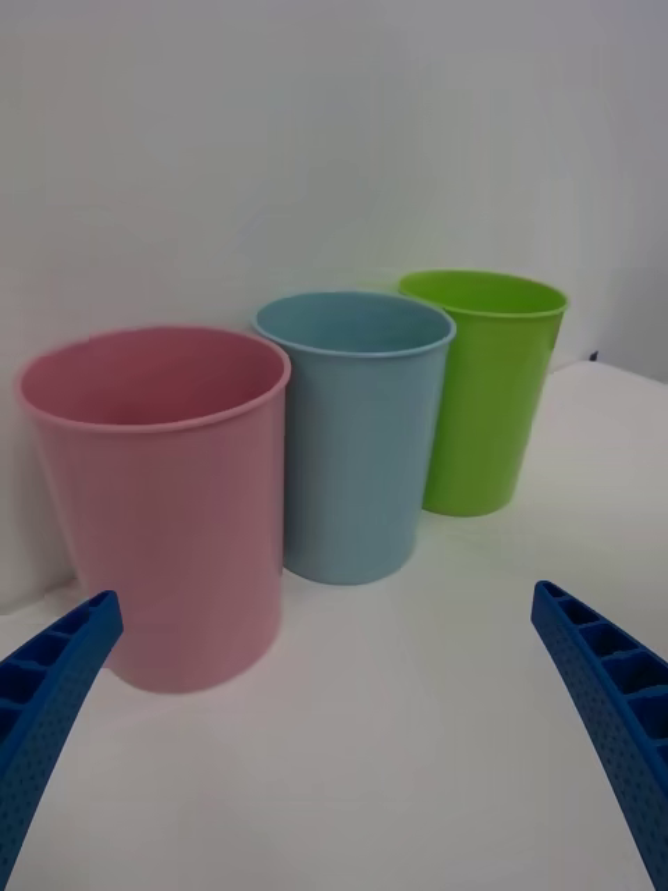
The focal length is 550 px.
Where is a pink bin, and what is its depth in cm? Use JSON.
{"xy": [169, 514], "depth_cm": 31.4}
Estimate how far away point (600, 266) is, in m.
0.87
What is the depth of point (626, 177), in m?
0.80
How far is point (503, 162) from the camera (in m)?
0.61
